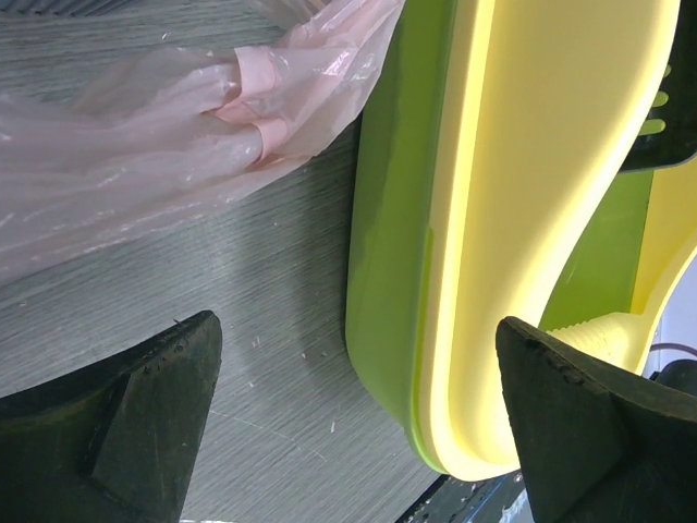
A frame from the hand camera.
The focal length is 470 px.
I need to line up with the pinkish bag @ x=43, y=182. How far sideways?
Left 3.2 centimetres.
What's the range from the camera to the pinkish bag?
Around 5.0 centimetres.
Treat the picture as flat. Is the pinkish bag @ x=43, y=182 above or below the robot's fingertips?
Above.
